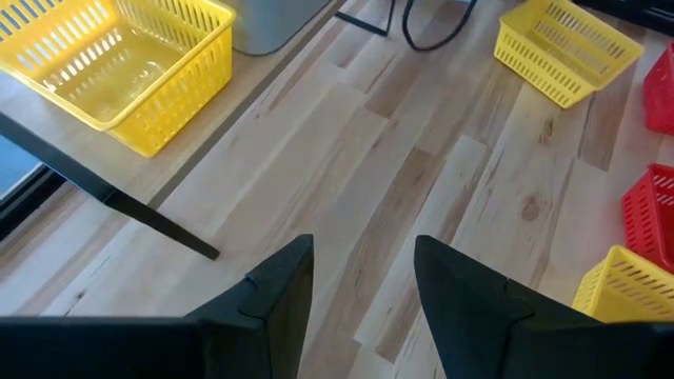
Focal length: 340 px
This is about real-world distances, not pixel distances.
dist pixel (508,18) to pixel (381,225):
33.4 centimetres
camera range to pixel (331,244):
36.6 centimetres
pixel (572,75)–pixel (331,244) distance:
36.3 centimetres
pixel (381,225) z-depth:
37.7 centimetres
pixel (508,18) camera distance:
45.4 centimetres
